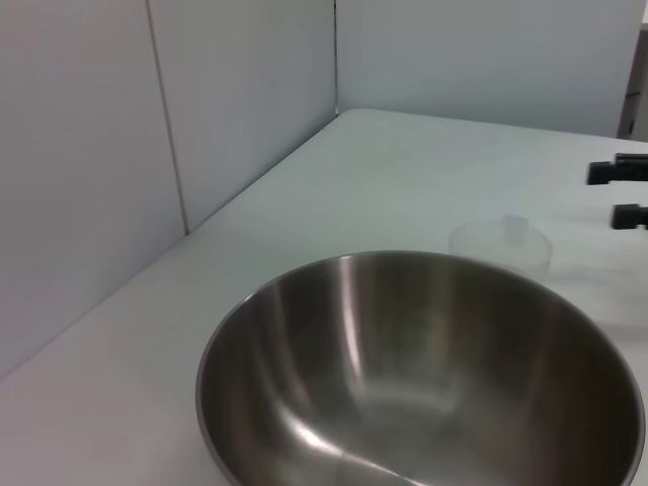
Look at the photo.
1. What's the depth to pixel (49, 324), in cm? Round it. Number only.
48
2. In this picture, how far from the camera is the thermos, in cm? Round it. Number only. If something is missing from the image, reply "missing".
missing
